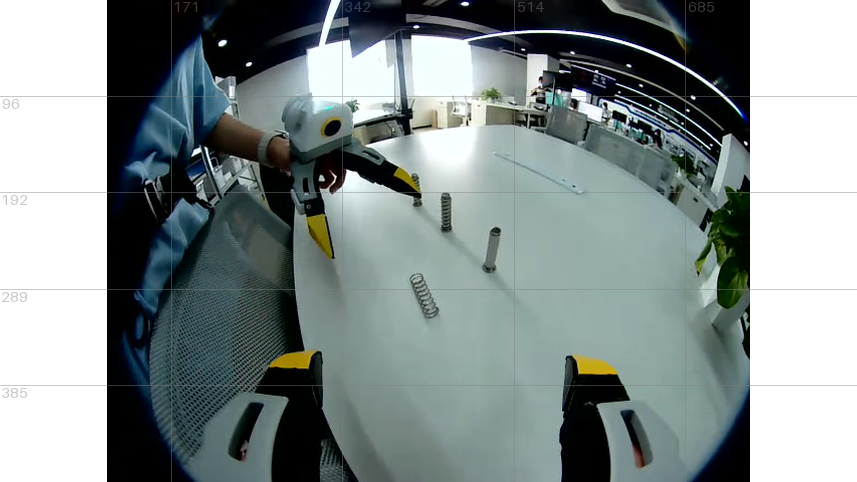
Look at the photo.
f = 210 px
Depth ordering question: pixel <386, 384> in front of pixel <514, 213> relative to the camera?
yep
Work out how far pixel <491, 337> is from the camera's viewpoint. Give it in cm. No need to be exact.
approx. 19 cm
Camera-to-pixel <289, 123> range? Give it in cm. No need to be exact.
approx. 16 cm
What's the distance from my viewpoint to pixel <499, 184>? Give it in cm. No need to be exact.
approx. 43 cm
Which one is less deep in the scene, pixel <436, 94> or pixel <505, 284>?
pixel <505, 284>
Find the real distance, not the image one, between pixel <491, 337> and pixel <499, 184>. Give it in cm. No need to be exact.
approx. 34 cm
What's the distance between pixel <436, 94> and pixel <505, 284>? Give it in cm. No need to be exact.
approx. 504 cm
